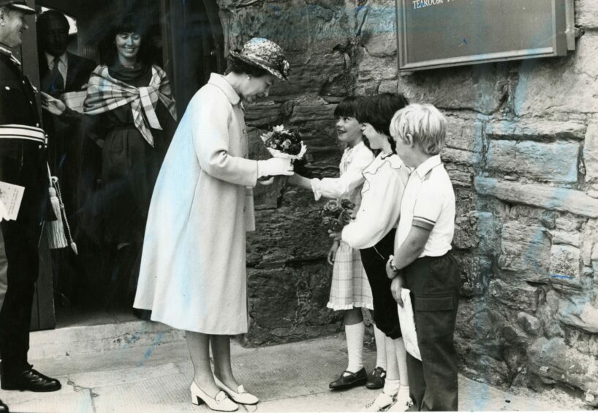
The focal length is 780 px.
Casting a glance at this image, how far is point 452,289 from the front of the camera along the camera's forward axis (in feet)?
10.7

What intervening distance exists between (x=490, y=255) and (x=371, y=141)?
0.90 m

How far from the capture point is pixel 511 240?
3961 millimetres

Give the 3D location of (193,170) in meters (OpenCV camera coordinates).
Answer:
(-0.52, -0.17, 3.86)

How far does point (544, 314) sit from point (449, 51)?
1.44 m

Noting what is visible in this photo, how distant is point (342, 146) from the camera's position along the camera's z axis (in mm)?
5148

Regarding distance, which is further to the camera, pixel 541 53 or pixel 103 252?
pixel 103 252

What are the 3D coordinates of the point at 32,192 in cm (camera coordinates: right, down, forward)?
(-145, -8, 426)

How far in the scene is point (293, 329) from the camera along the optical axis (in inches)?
202

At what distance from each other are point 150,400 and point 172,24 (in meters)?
2.53

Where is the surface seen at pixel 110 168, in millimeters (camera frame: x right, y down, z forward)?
(-1273, -255, 5301)

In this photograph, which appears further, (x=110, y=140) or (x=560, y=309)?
(x=110, y=140)

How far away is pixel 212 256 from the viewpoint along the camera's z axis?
12.7 feet

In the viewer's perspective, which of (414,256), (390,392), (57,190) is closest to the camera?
(414,256)

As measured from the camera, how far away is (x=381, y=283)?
3.75m

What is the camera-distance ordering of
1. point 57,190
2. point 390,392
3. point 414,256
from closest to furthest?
point 414,256 → point 390,392 → point 57,190

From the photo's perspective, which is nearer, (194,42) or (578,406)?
(578,406)

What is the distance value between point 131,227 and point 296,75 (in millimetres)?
1532

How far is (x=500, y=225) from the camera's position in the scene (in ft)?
13.2

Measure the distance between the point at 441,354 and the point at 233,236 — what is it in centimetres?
124

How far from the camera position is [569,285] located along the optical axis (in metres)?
3.65

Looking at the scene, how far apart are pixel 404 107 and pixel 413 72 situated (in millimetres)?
1090

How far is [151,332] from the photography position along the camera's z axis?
523 centimetres
